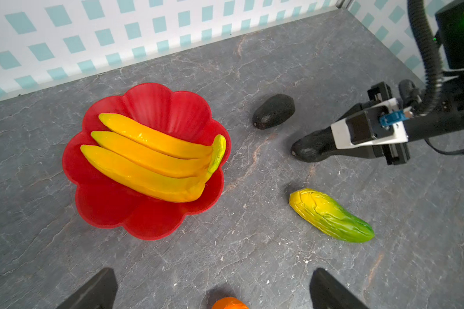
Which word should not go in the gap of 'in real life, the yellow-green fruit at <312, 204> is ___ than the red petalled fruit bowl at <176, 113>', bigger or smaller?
bigger
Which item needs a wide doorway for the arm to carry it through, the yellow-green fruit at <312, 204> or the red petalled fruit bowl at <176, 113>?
the red petalled fruit bowl
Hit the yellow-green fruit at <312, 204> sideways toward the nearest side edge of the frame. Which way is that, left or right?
right
